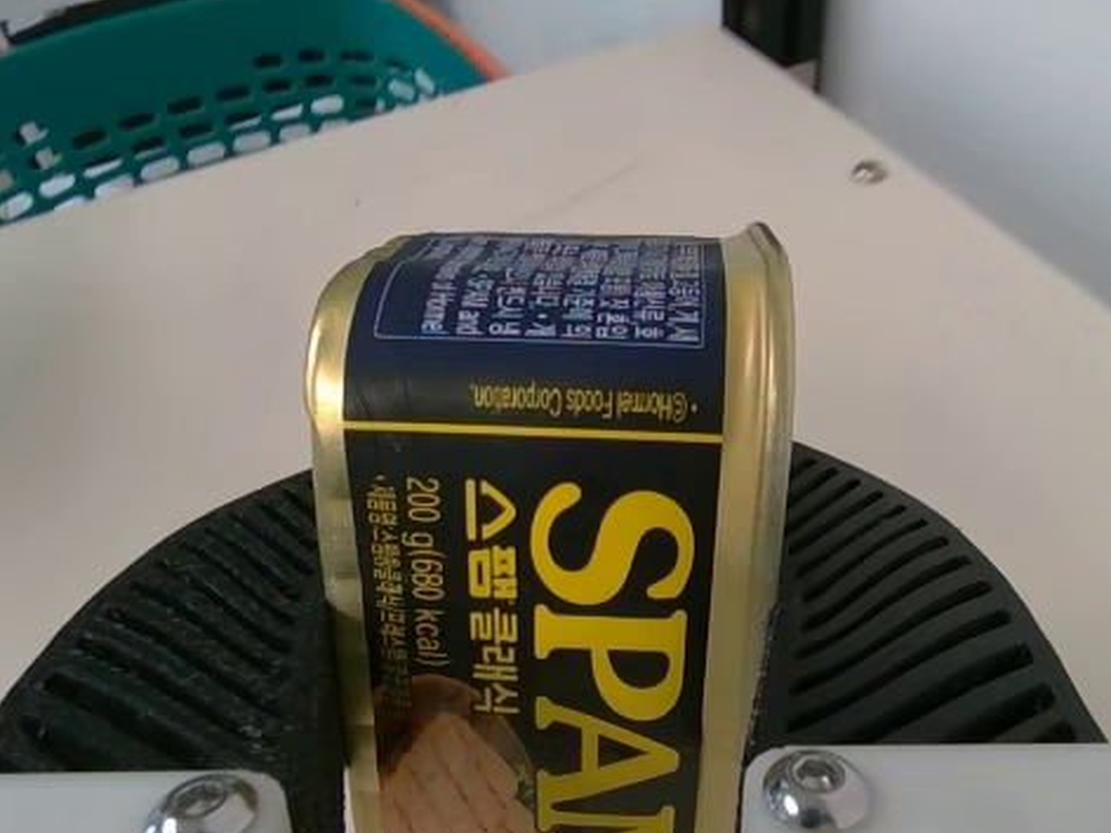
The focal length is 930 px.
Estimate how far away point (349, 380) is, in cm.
8.5
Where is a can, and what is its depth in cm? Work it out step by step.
Location: (551, 415)
Edges: (326, 587), (775, 587)
Size in the image = 775 - 326 = 449 px
Actual size: about 4.4 cm
Distance from the camera = focal length * actual size / size in the image = 930 * 4.4 / 449 = 9.1 cm
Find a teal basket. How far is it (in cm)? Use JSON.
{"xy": [248, 64], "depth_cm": 66.5}
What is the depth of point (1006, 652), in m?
0.083
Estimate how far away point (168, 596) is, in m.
0.089
